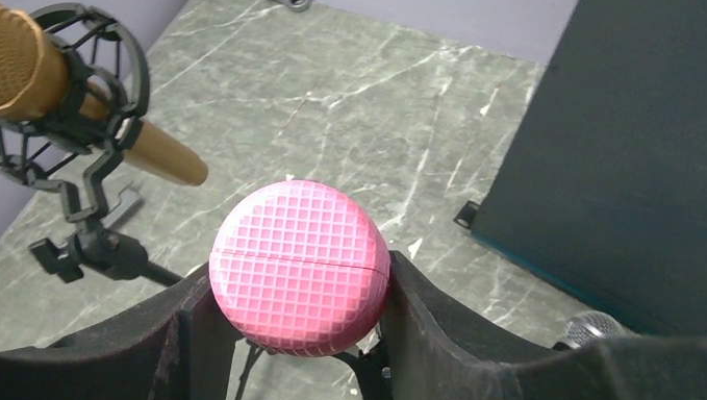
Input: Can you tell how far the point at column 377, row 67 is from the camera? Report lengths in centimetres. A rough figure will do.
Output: approx. 61cm
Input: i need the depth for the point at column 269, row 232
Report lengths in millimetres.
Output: approx. 108mm
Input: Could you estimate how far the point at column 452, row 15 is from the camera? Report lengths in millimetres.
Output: approx. 587mm
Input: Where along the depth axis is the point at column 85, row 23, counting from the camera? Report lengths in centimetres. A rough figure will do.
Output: approx. 23cm
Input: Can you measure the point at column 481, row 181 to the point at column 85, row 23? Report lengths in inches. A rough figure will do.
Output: approx. 16in
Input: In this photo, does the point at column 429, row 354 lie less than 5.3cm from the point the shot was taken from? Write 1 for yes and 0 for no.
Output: 0
